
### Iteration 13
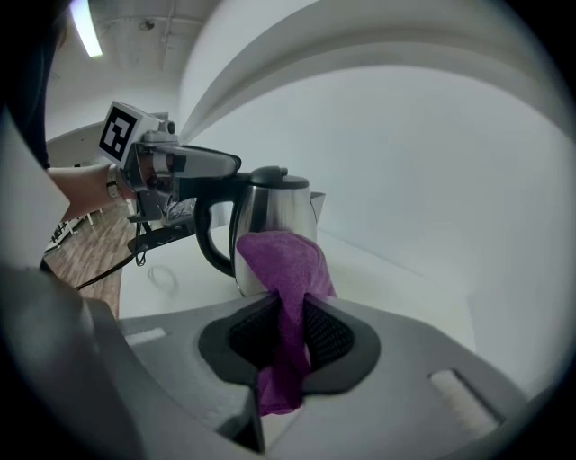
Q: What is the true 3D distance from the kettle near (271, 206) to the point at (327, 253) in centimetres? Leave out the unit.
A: 32.7
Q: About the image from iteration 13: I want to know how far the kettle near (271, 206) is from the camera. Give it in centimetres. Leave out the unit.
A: 18.0

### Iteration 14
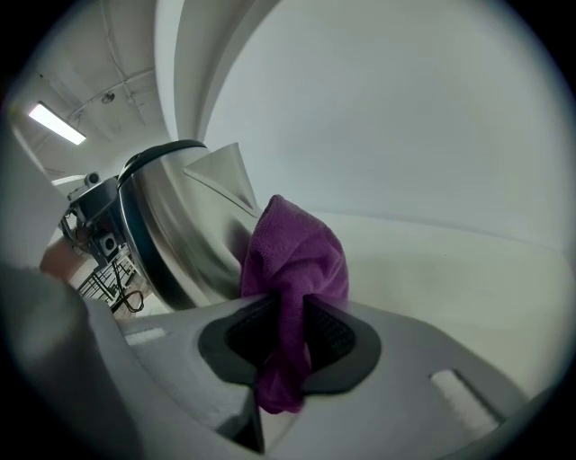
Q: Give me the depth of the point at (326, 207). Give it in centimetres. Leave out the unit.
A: 42.2
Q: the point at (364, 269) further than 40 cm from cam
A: No
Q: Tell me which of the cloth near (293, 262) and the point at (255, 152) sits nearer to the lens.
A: cloth near (293, 262)

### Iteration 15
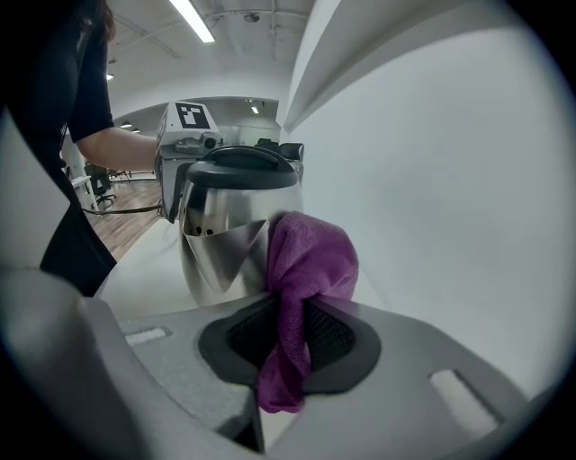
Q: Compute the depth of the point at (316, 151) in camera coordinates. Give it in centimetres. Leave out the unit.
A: 81.2

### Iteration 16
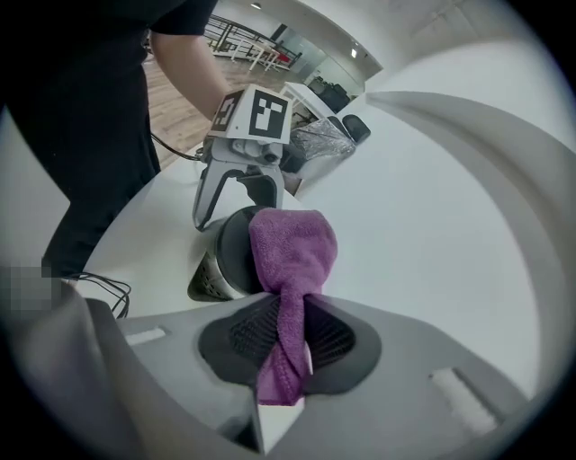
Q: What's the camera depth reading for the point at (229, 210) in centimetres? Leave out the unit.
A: 36.0
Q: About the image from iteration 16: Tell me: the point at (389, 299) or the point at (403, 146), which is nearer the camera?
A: point at (389, 299)
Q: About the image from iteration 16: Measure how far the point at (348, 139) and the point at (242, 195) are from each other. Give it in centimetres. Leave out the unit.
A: 106.6
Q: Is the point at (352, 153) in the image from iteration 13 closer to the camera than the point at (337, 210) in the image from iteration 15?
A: Yes
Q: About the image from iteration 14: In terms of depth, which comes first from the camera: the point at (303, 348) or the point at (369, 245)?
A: point at (303, 348)
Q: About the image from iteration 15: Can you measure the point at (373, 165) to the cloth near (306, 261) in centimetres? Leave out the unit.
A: 40.0
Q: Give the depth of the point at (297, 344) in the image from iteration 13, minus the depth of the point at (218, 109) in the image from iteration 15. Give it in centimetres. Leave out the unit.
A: -361.6
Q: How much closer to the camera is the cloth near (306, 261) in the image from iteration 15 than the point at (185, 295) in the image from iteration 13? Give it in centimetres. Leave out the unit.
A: 13.9
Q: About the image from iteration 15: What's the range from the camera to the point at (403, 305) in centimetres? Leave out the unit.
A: 22.4
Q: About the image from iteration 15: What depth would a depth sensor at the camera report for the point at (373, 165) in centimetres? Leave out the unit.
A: 35.2
